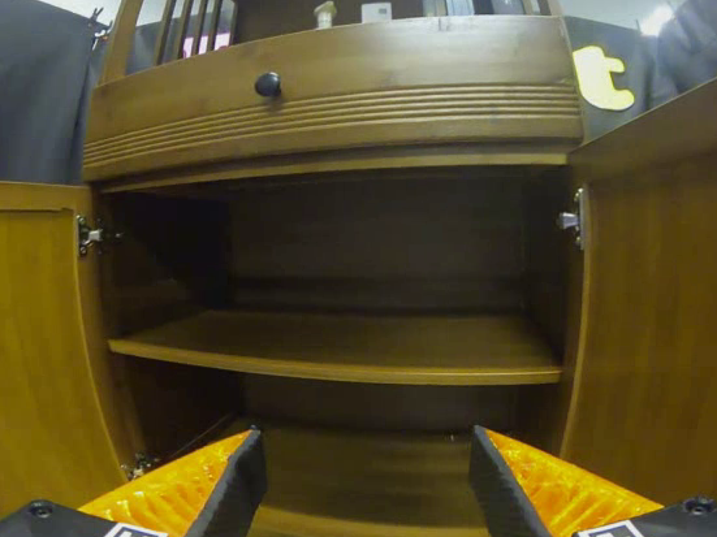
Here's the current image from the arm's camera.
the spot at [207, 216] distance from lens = 71.1 centimetres.
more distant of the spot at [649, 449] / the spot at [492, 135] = The spot at [492, 135].
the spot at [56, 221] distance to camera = 38.3 centimetres.
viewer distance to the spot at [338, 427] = 81.6 centimetres.
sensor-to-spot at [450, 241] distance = 72.0 centimetres.
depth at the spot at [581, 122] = 30.5 centimetres.
